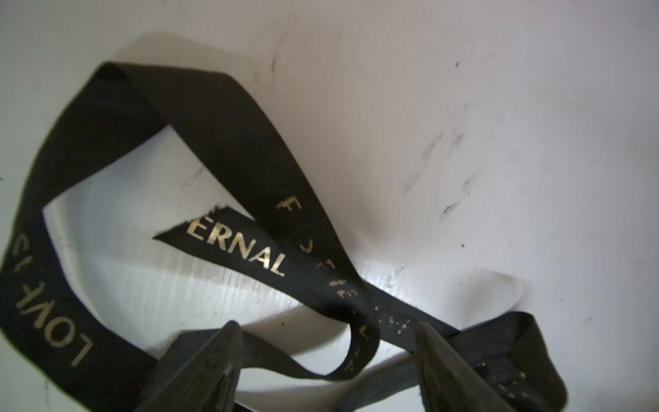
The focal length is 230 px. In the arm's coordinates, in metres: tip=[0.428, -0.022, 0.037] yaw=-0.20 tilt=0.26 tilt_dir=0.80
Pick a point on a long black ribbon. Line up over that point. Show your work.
Long black ribbon: at (285, 249)
Going straight down, the gripper lands at: (320, 303)
Gap right in the picture ≈ -0.016 m
Gap up in the picture ≈ 0.032 m
Picture right, in the arm's axes = (cos(yaw), sin(yaw)) = (cos(-0.20), sin(-0.20)) = (0.980, -0.199)
Picture up, in the arm's axes = (-sin(yaw), cos(yaw)) = (0.199, 0.980)
Move = gap right * picture right + gap up * picture up = -0.016 * (0.980, -0.199) + 0.032 * (0.199, 0.980) = (-0.009, 0.035) m
Goal = tip + move = (0.428, -0.022) + (-0.009, 0.035) = (0.419, 0.013) m
Length of the move = sqrt((-0.009)^2 + 0.035^2) = 0.036 m
Lined up already (within 0.02 m)? 0.036 >= 0.02, so no
